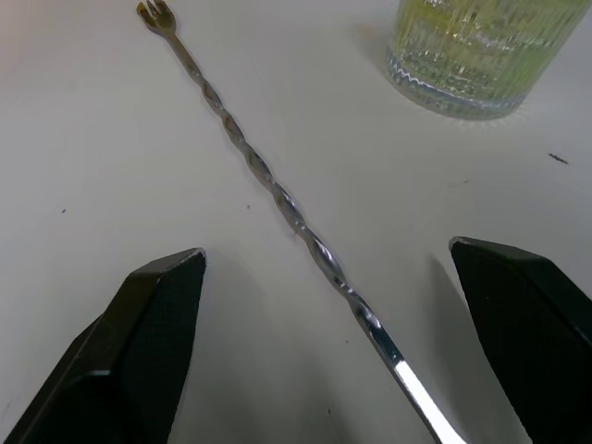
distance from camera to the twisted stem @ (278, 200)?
11.9 cm.
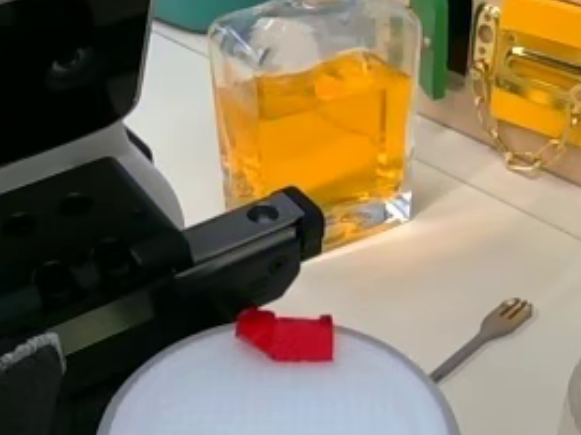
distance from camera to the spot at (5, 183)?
13.8 cm.
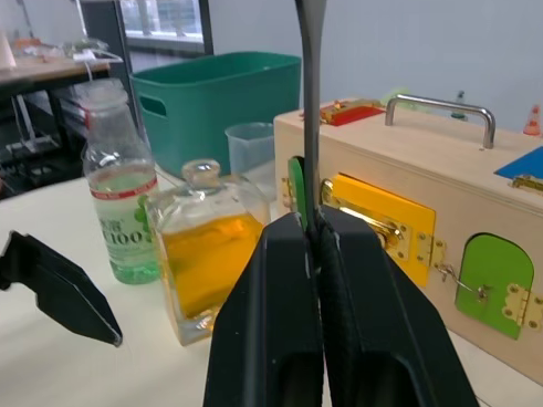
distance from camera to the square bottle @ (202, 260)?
33.5 cm.
